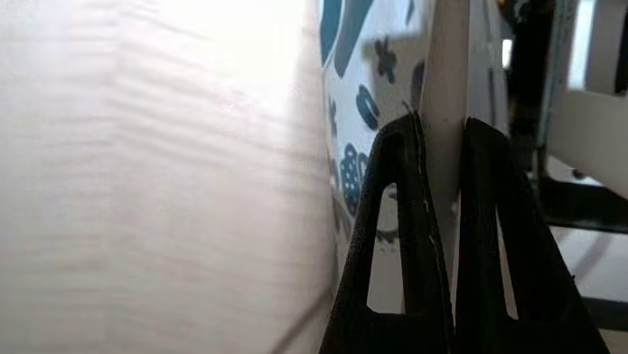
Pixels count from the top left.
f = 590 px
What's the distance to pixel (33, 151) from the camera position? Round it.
37 cm
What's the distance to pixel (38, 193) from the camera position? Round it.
37 cm
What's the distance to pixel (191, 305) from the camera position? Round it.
37 cm
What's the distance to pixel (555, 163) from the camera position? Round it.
41 cm
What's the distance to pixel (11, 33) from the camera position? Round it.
36 cm
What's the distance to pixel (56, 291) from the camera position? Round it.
38 cm
